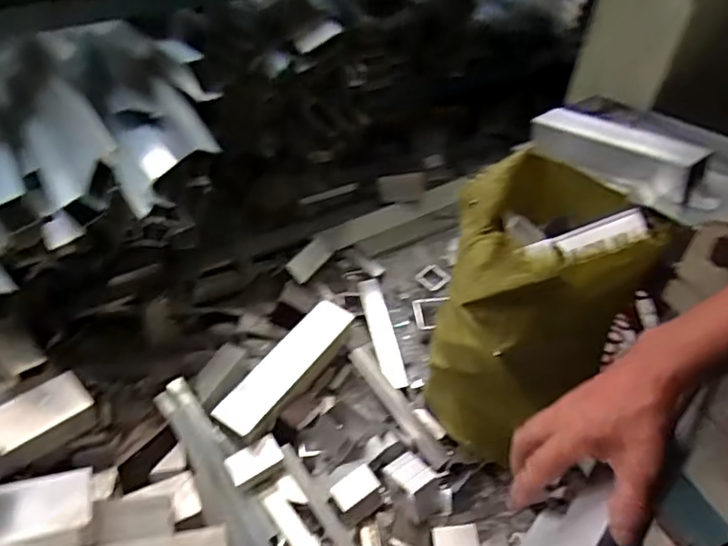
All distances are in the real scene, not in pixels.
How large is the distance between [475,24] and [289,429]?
1.640 meters

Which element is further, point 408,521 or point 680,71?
point 408,521

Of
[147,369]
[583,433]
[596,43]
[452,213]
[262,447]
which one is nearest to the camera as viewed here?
[583,433]

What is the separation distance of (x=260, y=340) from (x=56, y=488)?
0.632 meters

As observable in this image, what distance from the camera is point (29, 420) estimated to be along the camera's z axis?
119.7 cm

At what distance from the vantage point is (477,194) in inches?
48.81

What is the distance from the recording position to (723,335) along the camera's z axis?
426 mm

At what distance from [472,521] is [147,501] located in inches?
27.70

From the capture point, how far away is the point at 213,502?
1.272m

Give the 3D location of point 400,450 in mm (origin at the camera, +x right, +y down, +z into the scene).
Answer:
(87, 423, 1404)

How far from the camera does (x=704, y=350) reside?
42.9 cm

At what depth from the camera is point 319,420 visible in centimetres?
139.6

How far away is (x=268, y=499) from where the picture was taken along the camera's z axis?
1316mm

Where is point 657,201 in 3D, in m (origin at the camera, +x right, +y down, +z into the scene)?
(0.505, -0.122, 1.015)

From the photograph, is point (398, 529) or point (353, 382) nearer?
point (398, 529)

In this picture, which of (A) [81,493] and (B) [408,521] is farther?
(B) [408,521]

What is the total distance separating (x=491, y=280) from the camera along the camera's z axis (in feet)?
3.479

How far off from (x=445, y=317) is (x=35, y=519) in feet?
2.779

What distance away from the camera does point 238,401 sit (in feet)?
4.634

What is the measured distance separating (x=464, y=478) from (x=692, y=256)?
0.712 meters

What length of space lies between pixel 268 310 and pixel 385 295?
1.197ft

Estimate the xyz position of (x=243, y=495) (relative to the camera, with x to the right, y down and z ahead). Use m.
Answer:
(-0.267, 0.491, 1.304)

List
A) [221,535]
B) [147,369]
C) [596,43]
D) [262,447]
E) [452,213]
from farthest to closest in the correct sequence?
1. [452,213]
2. [147,369]
3. [262,447]
4. [596,43]
5. [221,535]
